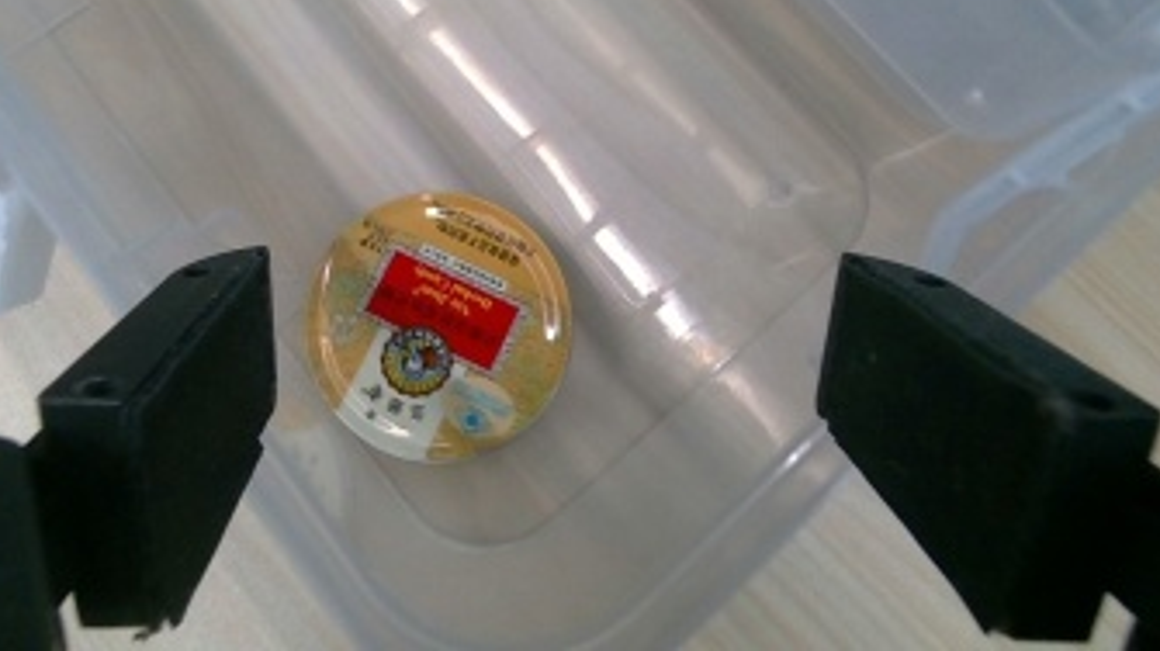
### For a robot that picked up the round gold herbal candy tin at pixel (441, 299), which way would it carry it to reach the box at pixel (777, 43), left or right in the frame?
right

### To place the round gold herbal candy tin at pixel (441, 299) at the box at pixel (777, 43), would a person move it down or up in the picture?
up

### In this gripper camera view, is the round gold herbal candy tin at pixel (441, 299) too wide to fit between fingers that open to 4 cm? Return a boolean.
true

